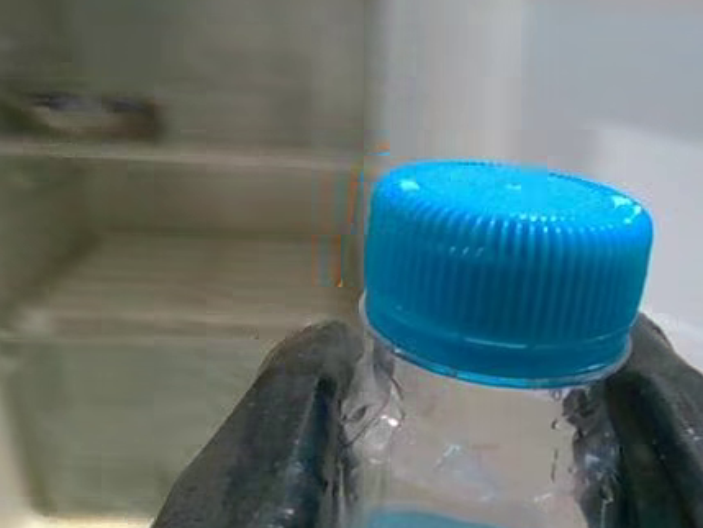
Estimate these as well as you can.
camera depth of the blue cap @ (507, 269): 6.2 cm.
camera depth of the spot at (528, 368): 6.5 cm.
camera depth of the spot at (410, 23): 34.8 cm.
camera depth of the spot at (412, 245): 6.7 cm.
